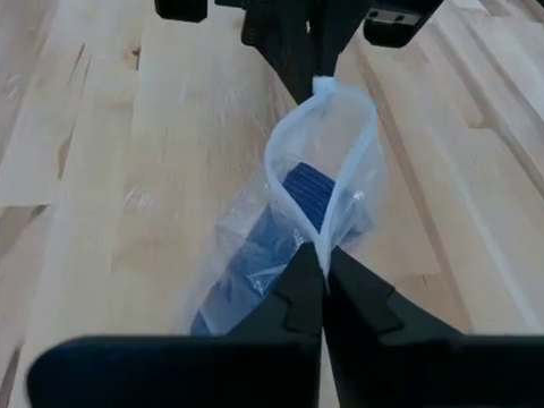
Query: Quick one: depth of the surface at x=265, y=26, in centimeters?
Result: Approximately 23.0 cm
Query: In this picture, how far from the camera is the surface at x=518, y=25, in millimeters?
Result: Approximately 467 mm
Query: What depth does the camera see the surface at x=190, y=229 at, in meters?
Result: Approximately 0.259 m
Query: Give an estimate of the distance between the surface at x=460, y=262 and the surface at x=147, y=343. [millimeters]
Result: Approximately 272 mm
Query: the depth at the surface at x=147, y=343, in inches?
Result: Approximately 1.4 in
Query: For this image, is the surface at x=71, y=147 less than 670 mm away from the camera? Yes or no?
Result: Yes
